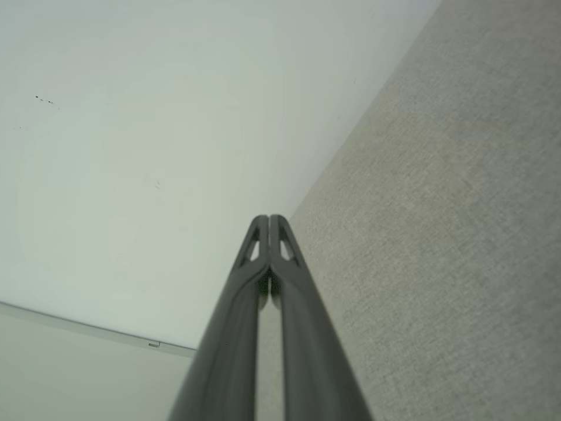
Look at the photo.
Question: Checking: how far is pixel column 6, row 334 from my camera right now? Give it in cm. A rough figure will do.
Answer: 82

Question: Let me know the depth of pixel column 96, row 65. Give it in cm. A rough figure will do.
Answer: 49

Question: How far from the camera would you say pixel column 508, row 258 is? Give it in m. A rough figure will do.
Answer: 0.15

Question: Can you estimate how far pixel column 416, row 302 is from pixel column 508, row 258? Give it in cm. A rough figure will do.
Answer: 6

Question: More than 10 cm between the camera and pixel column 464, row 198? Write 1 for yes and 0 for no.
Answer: 1

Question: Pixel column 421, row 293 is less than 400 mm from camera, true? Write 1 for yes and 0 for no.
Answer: 1

